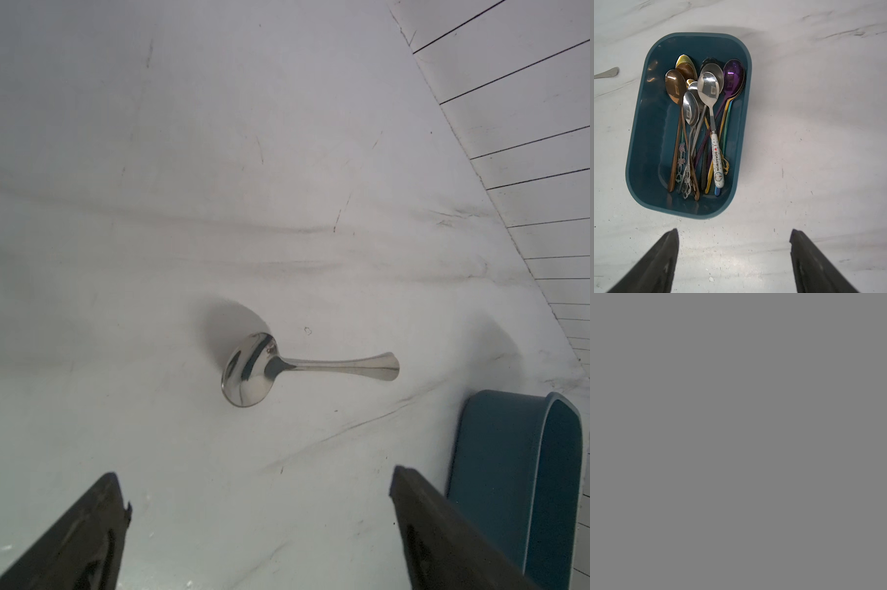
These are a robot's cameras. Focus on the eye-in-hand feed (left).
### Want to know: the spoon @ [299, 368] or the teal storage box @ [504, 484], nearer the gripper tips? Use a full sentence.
Between the spoon @ [299, 368] and the teal storage box @ [504, 484], the closer to the fingers is the spoon.

